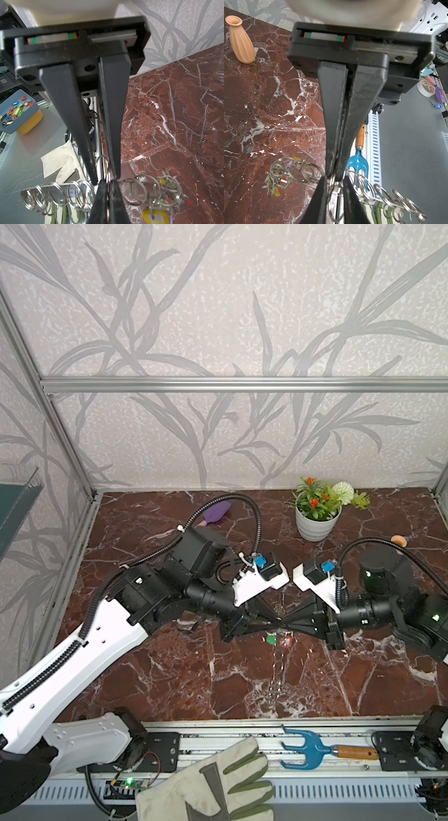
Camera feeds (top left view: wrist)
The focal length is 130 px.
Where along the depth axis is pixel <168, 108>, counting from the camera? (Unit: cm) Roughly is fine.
about 47 centimeters
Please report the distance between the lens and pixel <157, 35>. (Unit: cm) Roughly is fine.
about 63 centimeters
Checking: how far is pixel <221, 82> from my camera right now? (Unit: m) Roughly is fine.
about 0.48 meters
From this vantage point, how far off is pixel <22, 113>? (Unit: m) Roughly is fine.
about 0.55 meters
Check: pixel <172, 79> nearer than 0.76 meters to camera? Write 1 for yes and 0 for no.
1
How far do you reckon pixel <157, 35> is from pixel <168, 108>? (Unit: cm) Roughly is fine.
about 37 centimeters
